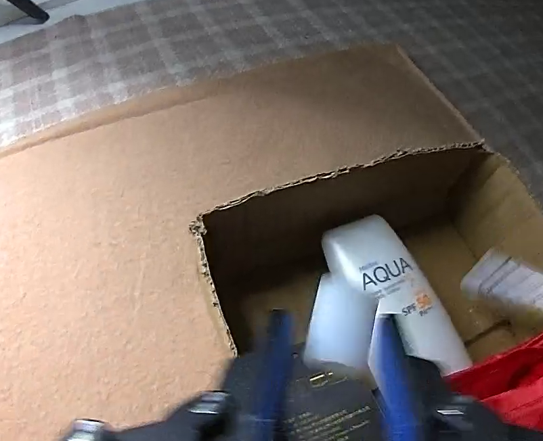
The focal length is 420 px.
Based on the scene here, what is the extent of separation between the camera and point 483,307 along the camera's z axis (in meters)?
0.22

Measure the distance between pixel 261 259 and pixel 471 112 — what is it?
240 mm

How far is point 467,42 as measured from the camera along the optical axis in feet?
1.32

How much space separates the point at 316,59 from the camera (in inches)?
13.05

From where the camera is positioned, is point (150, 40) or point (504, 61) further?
point (504, 61)

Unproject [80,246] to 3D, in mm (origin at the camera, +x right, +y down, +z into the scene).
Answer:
(-119, 16, 238)

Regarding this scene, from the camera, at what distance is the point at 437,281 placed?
0.23 metres

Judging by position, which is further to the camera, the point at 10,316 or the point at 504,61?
the point at 504,61

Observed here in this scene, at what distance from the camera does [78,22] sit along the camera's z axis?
0.32 metres

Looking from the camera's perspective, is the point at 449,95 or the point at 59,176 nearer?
the point at 59,176

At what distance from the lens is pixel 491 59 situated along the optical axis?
15.60 inches

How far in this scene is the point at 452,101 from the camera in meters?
0.33

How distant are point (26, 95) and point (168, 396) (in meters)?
0.23

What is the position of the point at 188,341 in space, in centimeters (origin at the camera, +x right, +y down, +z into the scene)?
(-4.7, 6.6, 21.8)

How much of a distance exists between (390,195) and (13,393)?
0.24 metres

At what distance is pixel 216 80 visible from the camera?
0.32m

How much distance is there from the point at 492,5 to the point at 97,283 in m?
0.62
